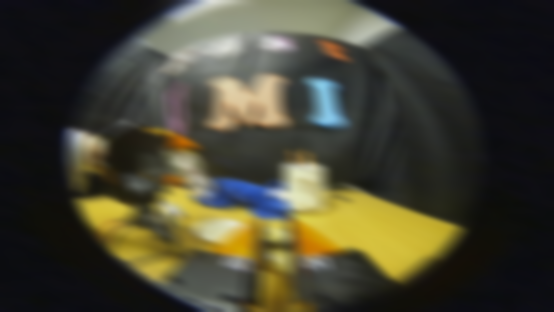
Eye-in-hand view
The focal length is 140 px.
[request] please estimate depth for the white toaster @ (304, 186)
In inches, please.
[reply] 16.0
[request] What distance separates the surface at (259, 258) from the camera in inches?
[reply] 2.7
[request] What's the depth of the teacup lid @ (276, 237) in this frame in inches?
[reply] 4.3
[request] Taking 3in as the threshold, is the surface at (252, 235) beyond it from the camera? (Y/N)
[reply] Y
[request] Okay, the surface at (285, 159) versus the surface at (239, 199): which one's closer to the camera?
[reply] surface at (239, 199)
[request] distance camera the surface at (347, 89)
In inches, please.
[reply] 24.3
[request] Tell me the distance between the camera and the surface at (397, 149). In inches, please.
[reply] 20.9
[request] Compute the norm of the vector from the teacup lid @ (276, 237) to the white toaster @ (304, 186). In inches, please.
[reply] 12.2
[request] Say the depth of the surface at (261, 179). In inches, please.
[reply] 26.0
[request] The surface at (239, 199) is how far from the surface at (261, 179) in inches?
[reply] 8.6
